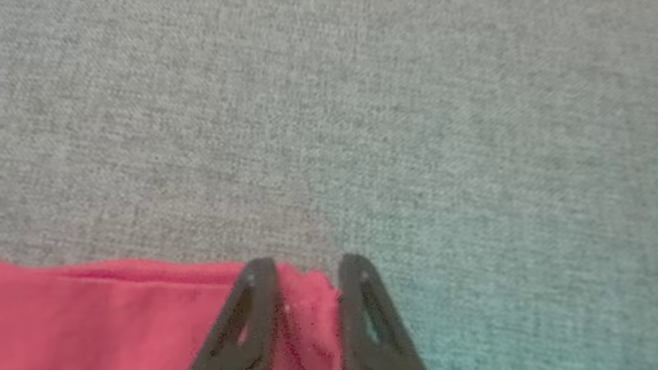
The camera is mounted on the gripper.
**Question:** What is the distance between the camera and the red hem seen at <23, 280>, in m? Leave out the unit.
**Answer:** 0.096

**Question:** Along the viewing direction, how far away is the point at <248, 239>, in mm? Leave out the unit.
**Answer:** 107

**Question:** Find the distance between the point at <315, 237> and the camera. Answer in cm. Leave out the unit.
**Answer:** 10.9

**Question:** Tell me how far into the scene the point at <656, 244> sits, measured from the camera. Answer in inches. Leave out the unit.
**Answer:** 4.6

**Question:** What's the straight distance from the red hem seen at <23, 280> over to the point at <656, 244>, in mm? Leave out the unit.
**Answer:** 123

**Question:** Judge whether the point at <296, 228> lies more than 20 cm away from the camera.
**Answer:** No.

